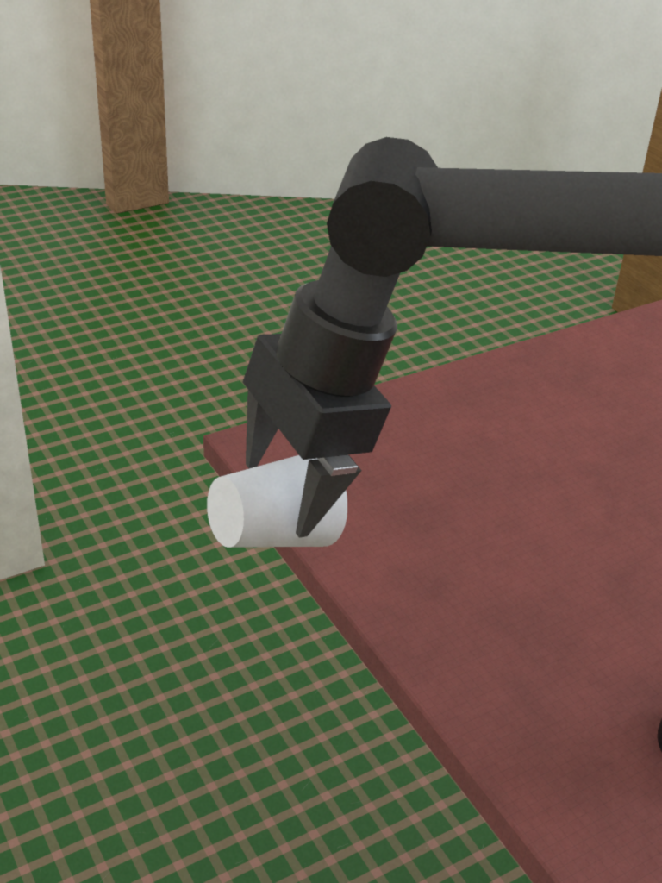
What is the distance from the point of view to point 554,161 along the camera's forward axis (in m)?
3.669

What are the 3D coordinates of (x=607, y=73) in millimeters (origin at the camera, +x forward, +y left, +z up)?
(3494, -859, 1143)

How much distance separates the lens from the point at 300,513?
75.3 centimetres

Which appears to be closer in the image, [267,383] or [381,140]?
[381,140]

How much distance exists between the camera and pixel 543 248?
0.640m

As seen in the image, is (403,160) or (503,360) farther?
(503,360)

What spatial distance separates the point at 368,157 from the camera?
0.657 meters

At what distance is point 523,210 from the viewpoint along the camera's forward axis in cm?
62.4

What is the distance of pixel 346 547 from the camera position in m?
1.027

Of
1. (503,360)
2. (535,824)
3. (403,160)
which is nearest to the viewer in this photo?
(403,160)

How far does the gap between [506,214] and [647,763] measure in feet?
1.495

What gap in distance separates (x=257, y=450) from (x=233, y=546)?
2.97 inches

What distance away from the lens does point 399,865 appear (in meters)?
1.803

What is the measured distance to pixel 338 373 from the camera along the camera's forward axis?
69.2 cm

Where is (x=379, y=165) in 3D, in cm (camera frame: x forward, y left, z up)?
(64.1, -2.8, 15.7)

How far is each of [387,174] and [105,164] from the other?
10.083ft

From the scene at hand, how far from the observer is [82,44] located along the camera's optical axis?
3.439 metres

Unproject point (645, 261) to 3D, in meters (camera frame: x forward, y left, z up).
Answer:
(3.078, -0.860, 0.492)

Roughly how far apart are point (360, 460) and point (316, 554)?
147 mm

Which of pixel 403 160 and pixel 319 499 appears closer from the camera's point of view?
pixel 403 160

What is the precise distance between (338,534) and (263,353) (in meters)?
0.146

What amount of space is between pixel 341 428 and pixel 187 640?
153.3 centimetres

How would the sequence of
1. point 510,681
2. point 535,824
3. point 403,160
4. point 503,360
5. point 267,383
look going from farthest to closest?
point 503,360, point 510,681, point 535,824, point 267,383, point 403,160
